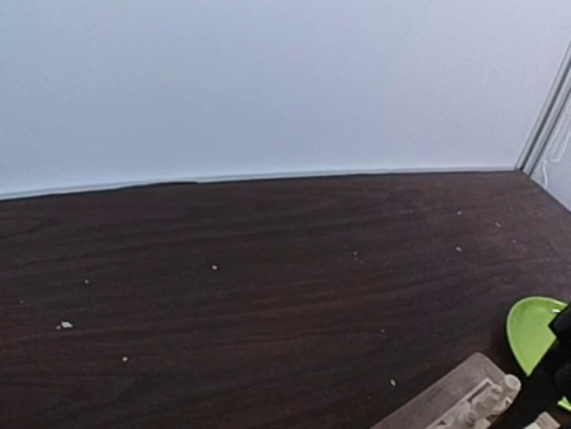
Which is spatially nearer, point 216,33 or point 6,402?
point 6,402

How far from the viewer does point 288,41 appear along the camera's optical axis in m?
0.487

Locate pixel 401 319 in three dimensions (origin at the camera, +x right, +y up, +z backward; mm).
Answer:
(102, -92, -392)

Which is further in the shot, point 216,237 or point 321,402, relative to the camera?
point 216,237

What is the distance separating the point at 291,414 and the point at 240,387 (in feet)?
0.132

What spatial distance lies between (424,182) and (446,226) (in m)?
0.104

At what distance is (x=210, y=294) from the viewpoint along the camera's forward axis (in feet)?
1.217

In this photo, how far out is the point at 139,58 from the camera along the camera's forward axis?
430mm

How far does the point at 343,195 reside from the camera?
0.546m

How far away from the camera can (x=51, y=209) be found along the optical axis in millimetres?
415

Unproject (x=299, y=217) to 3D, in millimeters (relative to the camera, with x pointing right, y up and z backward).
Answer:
(15, -4, -489)

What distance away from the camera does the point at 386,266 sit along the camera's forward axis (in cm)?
45.1

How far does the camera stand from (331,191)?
54.6cm

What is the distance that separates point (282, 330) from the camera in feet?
1.167

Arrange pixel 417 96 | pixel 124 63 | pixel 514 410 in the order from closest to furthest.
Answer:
pixel 514 410
pixel 124 63
pixel 417 96

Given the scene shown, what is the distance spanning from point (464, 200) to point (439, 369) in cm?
32.3

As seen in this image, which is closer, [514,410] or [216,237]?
[514,410]

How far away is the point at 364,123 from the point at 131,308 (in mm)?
392

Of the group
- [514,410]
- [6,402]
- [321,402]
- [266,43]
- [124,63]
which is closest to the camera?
[514,410]

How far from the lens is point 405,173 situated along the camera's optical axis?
0.633 meters

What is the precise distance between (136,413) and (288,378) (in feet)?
0.365

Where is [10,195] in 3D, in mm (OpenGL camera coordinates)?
(-282, 22, -419)

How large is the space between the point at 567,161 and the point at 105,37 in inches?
30.38
